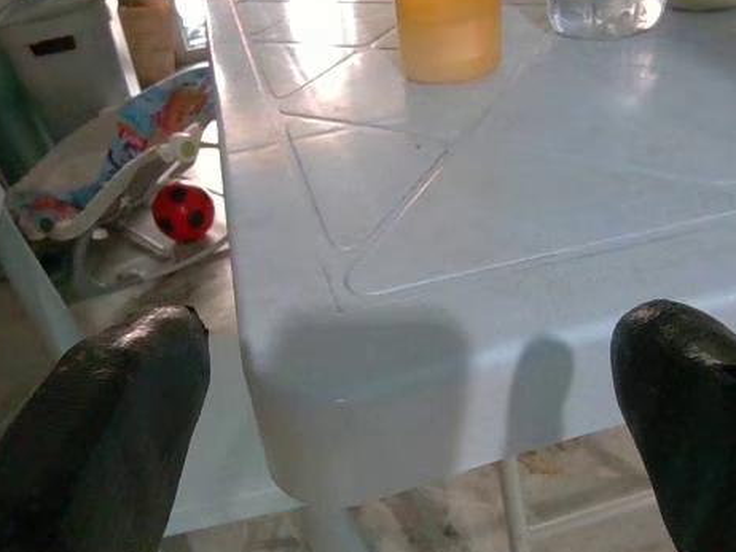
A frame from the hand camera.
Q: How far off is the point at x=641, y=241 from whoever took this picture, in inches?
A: 7.2 in.
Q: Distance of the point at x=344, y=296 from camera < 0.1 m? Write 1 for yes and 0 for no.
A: 0
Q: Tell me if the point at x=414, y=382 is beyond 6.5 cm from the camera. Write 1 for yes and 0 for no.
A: 1
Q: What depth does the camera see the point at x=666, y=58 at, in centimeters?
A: 31.2 cm.
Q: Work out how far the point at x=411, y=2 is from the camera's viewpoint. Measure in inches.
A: 12.4 in.
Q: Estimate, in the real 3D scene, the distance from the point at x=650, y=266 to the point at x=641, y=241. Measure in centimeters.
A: 1.4 cm.
